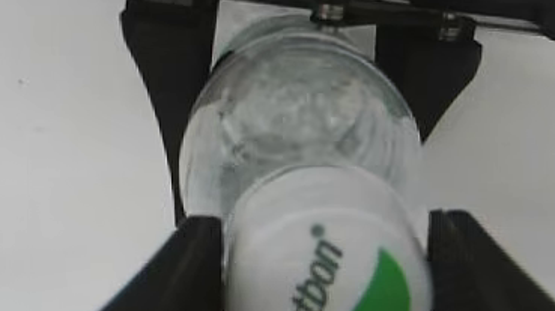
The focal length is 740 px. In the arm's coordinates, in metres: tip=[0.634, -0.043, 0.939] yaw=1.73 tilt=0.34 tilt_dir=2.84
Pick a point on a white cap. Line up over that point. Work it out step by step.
White cap: at (328, 292)
Going straight down, the gripper lands at: (327, 268)
Error right in the picture ~ -0.004 m
Error up in the picture ~ 0.005 m, after correcting for the viewing angle (in raw pixels, the point is below the landing spot)
Picture right, in the arm's axes = (cos(yaw), sin(yaw)) = (cos(1.73), sin(1.73)) = (-0.159, 0.987)
Picture up, in the arm's axes = (-sin(yaw), cos(yaw)) = (-0.987, -0.159)
Move = error right * picture right + error up * picture up = -0.004 * (-0.159, 0.987) + 0.005 * (-0.987, -0.159) = (-0.004, -0.005) m
Goal = tip + move = (0.634, -0.043) + (-0.004, -0.005) = (0.630, -0.048) m
Distance to move = sqrt((-0.004)**2 + (-0.005)**2) = 0.006 m
Already lined up (within 0.02 m)? 0.006 < 0.02, so yes
